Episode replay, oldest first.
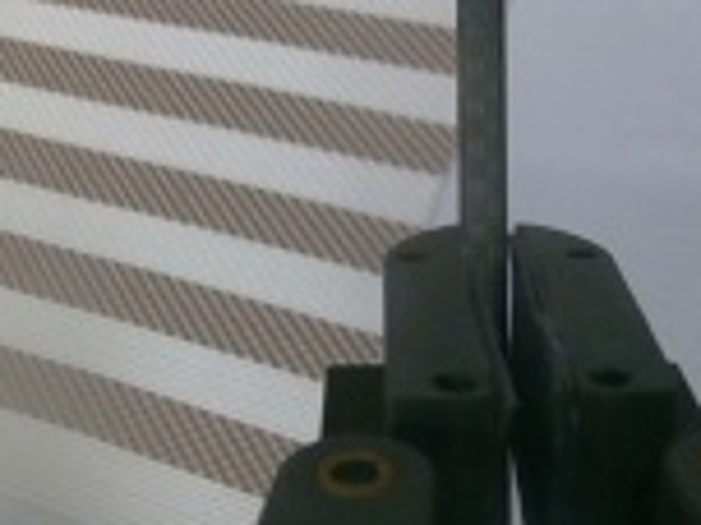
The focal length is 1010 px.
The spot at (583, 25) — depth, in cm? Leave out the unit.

20.1

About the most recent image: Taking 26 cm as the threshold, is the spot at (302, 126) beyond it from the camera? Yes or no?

No.

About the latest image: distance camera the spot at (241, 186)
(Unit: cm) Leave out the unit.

20.4

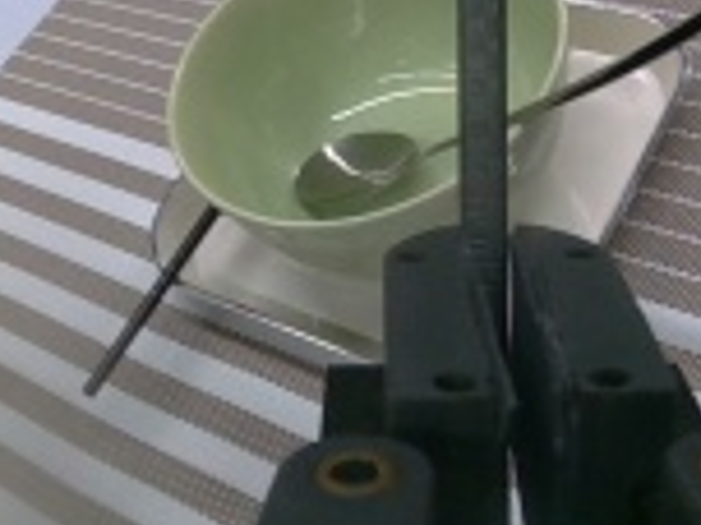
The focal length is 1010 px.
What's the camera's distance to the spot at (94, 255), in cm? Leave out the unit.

37.7

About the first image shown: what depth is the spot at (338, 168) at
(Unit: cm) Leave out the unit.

20.0

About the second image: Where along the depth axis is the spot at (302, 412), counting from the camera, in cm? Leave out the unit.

31.0

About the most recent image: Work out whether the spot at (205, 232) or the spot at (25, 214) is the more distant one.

spot at (25, 214)

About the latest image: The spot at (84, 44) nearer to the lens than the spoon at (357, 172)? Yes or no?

No.

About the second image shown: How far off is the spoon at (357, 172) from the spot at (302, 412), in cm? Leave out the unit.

7.6

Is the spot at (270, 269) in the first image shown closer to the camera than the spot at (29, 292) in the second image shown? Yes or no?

Yes.

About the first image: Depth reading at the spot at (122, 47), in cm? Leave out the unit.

22.7

